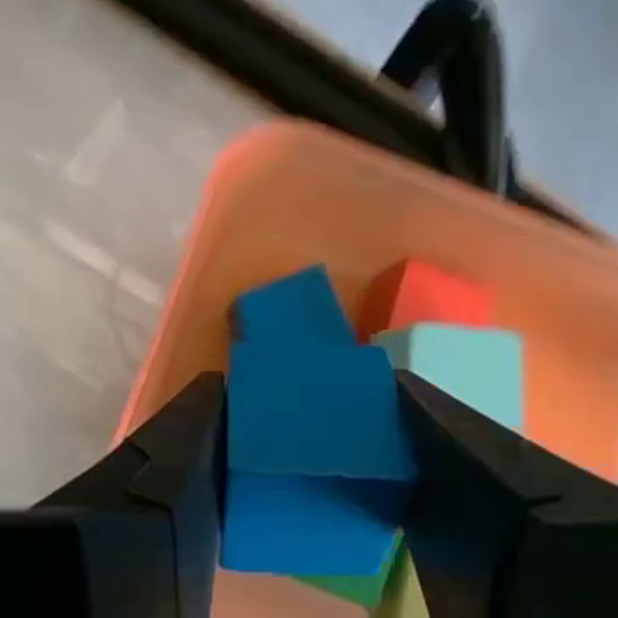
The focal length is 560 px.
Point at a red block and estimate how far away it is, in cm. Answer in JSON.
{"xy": [418, 294], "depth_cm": 17.7}
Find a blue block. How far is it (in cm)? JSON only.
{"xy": [287, 311], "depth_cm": 17.8}
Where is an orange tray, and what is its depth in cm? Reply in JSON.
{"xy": [315, 198], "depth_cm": 16.4}
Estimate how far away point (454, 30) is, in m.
0.200
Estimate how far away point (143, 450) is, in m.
0.071
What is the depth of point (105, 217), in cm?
20.4
